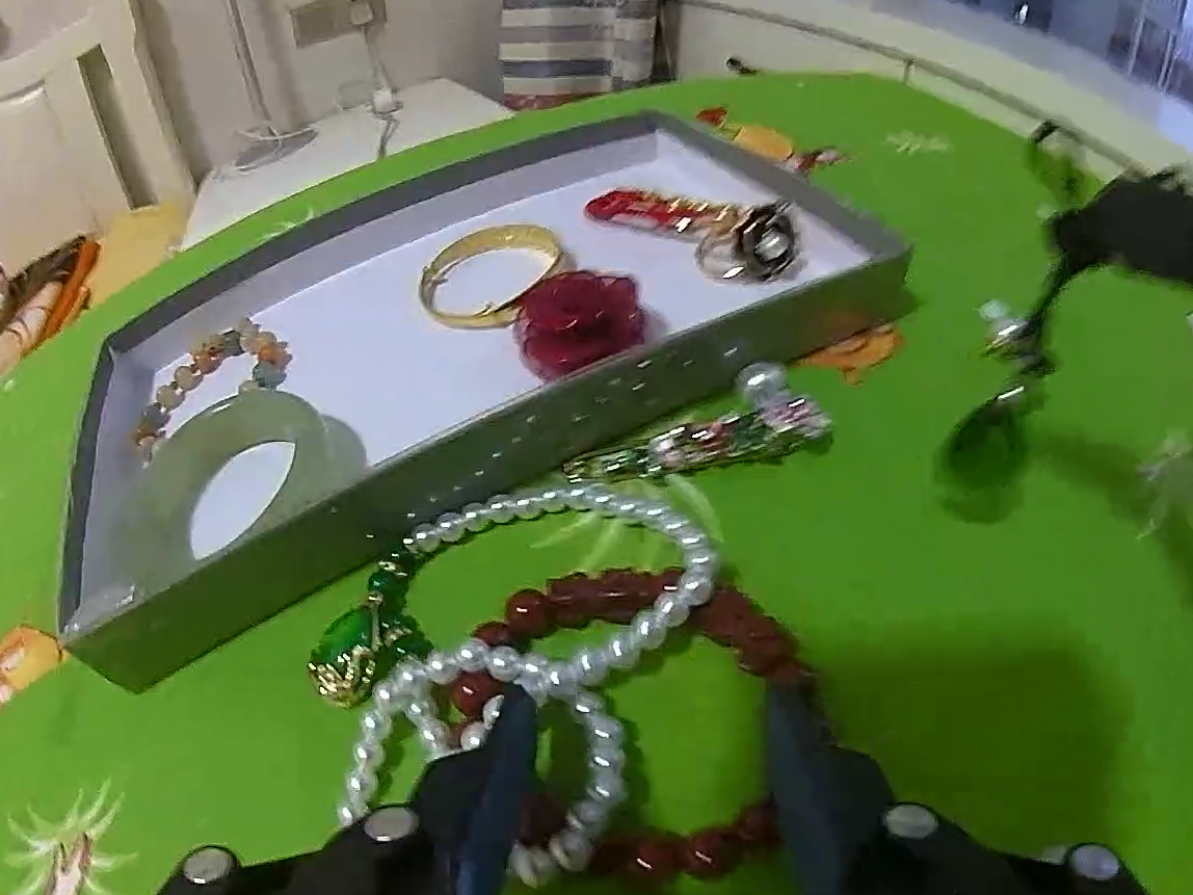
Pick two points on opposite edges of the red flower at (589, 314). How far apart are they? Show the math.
Physical size ~ 4.1 cm
Endpoints: (516, 339), (640, 298)
Size in pixels = sqrt((640 - 516)**2 + (339 - 298)**2) = 131 px
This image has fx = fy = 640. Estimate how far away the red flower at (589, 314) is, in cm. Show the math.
Distance = focal length * physical size / size in pixels = 640 * 4.1 / 131 = 20.0 cm
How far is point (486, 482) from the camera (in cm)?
16.7
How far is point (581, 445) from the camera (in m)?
0.178
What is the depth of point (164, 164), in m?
0.744
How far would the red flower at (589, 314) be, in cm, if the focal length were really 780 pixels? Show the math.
Distance = focal length * physical size / size in pixels = 780 * 4.1 / 131 = 24.4 cm
